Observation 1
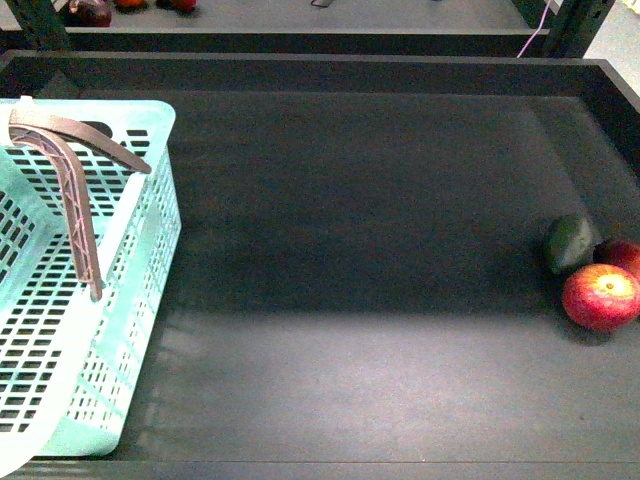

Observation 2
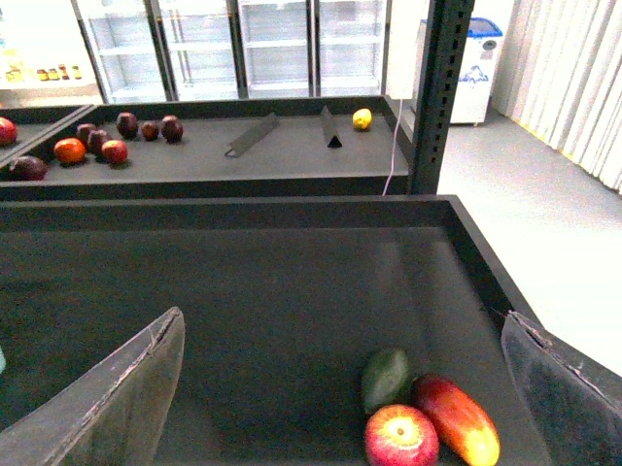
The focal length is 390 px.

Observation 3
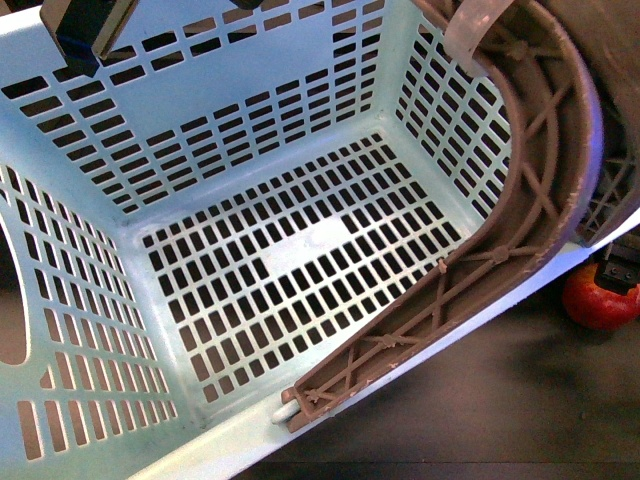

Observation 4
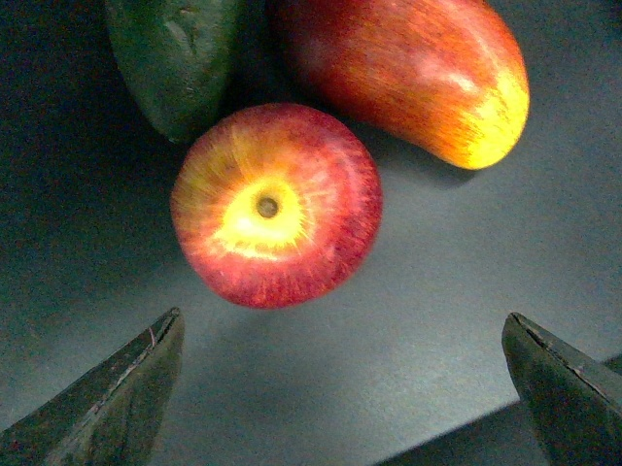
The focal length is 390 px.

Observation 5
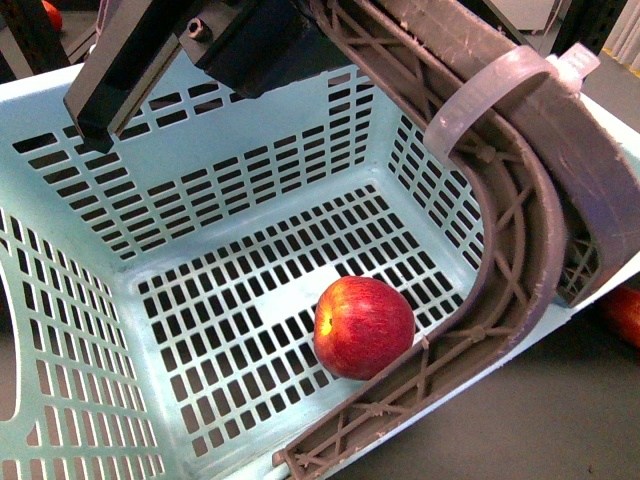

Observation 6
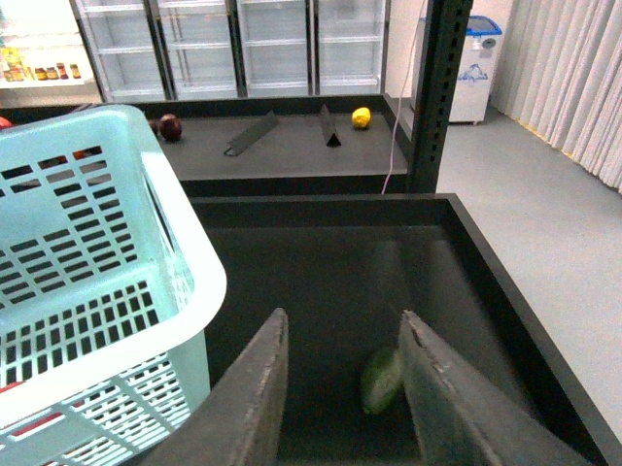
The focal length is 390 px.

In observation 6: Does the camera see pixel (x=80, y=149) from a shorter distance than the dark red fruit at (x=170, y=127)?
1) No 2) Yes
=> 2
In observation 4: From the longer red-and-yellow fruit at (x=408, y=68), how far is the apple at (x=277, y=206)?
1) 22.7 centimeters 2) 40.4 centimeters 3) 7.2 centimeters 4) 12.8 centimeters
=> 3
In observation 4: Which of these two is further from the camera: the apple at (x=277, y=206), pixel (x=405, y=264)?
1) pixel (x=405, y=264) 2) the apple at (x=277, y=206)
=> 1
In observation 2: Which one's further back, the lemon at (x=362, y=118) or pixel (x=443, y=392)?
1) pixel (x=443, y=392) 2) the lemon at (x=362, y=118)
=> 2
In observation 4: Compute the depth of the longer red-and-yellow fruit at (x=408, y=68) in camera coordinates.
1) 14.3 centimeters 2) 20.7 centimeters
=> 1
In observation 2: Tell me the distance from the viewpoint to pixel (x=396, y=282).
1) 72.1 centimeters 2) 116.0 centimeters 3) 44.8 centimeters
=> 1
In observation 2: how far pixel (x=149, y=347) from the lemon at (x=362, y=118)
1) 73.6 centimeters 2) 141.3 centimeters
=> 2
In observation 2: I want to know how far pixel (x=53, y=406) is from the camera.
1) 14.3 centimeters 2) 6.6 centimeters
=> 2
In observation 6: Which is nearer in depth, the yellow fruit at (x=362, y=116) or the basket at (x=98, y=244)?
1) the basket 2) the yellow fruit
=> 1
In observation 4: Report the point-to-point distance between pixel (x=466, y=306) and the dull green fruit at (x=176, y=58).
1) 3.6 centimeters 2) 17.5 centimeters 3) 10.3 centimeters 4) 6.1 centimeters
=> 2
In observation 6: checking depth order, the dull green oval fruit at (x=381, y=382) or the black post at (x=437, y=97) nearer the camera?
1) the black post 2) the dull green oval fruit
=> 2
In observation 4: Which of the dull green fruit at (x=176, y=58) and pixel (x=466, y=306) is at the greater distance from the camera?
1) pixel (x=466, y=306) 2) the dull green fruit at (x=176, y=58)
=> 1
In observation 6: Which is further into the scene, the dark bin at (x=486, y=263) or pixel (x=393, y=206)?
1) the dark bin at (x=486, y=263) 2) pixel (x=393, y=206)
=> 2
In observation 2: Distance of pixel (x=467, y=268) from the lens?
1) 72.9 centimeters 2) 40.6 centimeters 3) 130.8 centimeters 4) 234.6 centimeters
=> 1
